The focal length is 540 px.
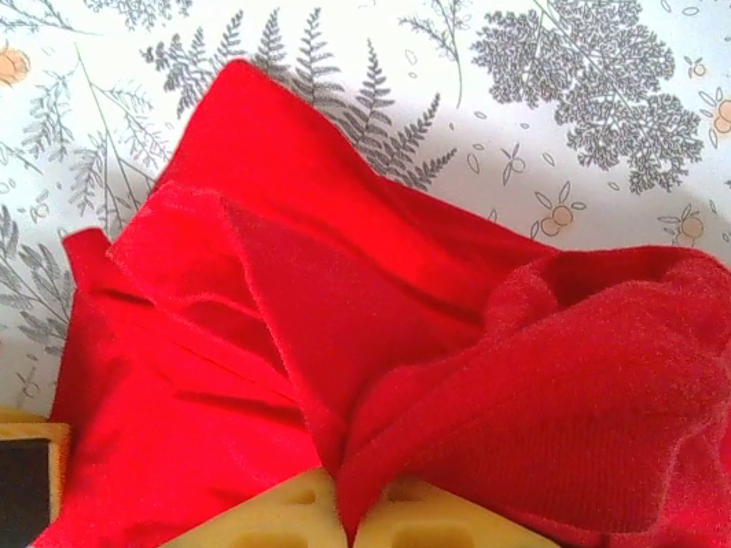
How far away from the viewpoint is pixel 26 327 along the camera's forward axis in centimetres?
24.1

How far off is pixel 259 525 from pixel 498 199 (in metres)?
0.21

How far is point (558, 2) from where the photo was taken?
0.27 meters

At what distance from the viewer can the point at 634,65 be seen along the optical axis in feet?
0.87

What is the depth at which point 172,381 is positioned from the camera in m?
0.23

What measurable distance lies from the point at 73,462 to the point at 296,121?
180 millimetres

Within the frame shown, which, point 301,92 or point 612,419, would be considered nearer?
point 612,419

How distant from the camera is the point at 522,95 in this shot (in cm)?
26.1

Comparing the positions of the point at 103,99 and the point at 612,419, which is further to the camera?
the point at 103,99

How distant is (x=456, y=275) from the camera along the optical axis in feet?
0.78

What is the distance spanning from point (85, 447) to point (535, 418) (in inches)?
8.33

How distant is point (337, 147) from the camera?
0.793 feet

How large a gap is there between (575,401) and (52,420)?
0.755 feet

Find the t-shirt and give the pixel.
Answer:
[311,333]

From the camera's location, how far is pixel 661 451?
94 mm

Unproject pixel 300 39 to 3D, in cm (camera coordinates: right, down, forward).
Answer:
(-3.2, -11.3, 26.0)

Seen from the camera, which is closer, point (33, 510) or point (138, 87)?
point (33, 510)

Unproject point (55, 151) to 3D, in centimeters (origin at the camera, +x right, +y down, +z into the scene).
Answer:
(-14.8, -5.9, 25.0)
